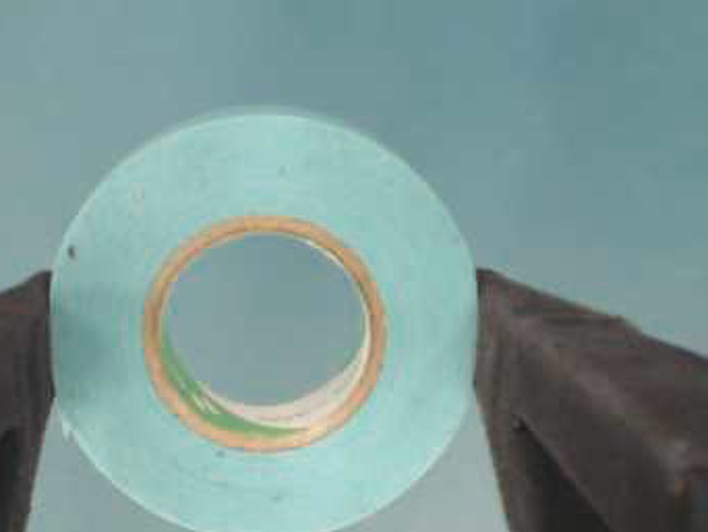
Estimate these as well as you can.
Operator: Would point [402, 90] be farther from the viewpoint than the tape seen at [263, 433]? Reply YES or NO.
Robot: YES
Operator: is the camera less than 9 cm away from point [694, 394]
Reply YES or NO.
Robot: NO
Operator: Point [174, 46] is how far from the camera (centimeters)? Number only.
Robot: 28.4
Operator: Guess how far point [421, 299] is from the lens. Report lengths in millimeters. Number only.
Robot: 158
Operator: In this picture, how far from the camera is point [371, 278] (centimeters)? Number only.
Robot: 15.8
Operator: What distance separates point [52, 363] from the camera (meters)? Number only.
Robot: 0.152
